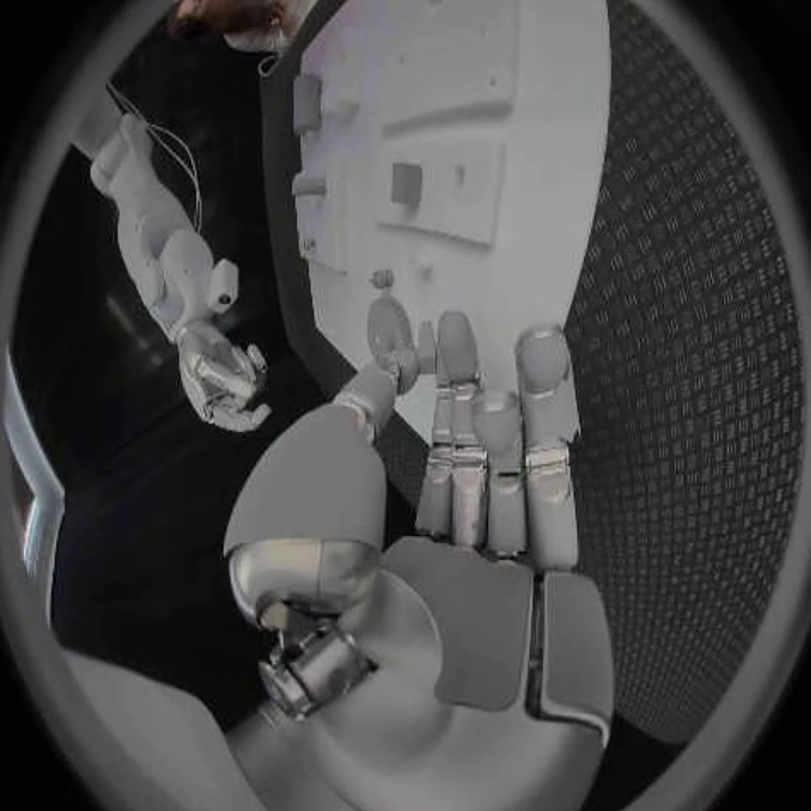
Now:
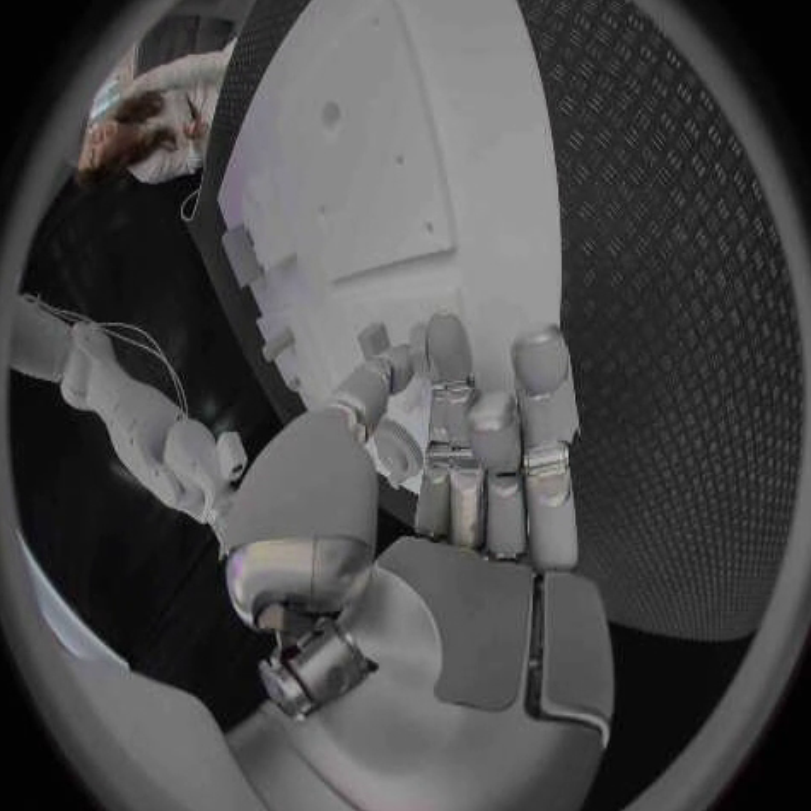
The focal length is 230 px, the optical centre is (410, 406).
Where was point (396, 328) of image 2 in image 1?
[432, 173]
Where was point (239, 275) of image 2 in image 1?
[298, 114]
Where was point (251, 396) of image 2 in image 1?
[262, 283]
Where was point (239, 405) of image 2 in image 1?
[248, 285]
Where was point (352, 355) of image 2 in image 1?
[377, 209]
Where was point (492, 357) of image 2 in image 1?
[521, 224]
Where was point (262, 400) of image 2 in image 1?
[271, 291]
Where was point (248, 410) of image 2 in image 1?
[255, 294]
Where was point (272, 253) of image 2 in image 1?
[338, 94]
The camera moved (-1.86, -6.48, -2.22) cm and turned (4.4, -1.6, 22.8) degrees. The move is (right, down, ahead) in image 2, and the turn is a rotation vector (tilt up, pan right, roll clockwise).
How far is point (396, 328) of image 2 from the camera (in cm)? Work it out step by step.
Same point in image 1: (432, 173)
Lens distortion: too large to triangulate
Estimated depth ≈ 14.7 cm
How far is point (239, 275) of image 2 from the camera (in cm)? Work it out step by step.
Same point in image 1: (298, 114)
Lens distortion: too large to triangulate
Estimated depth ≈ 20.7 cm
